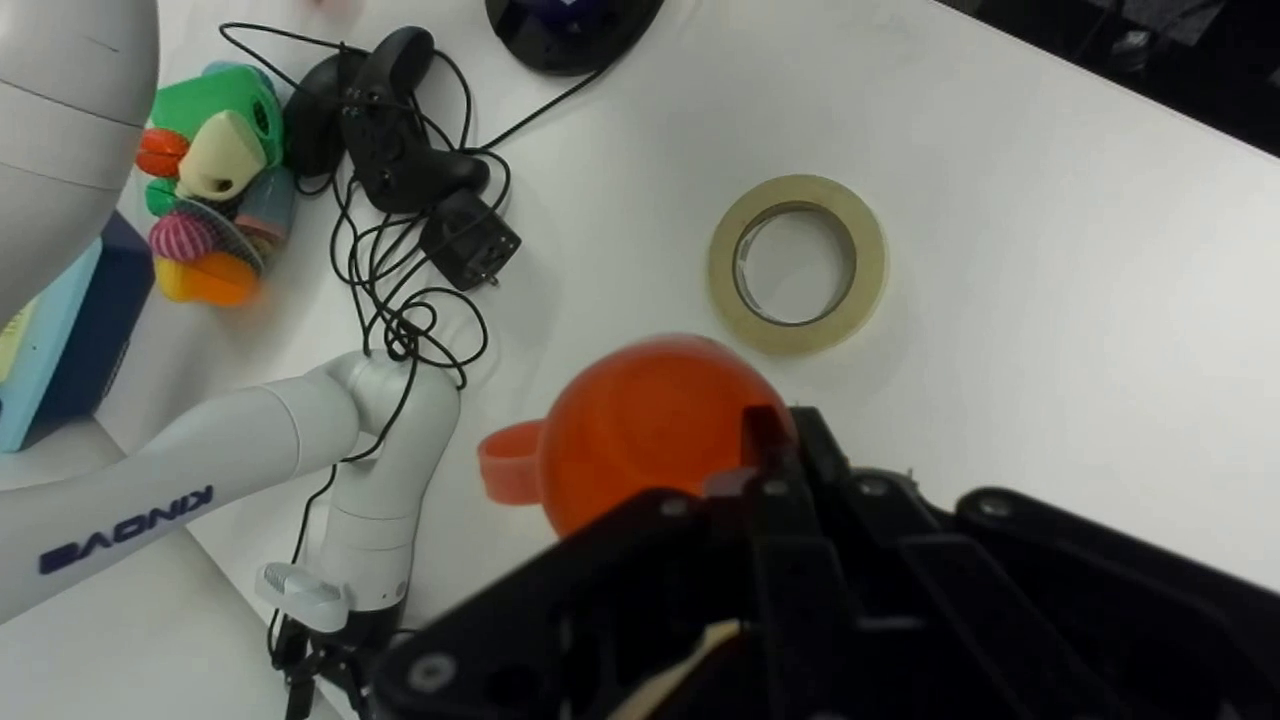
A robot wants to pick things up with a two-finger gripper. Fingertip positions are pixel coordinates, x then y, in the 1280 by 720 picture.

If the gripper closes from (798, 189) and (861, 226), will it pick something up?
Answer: No

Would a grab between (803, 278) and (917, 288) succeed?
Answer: Yes

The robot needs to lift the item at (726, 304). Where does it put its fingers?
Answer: [[811, 242], [847, 173]]

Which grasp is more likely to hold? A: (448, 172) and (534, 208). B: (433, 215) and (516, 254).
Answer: B

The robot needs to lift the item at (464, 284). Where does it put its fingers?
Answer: [[454, 295], [485, 188]]

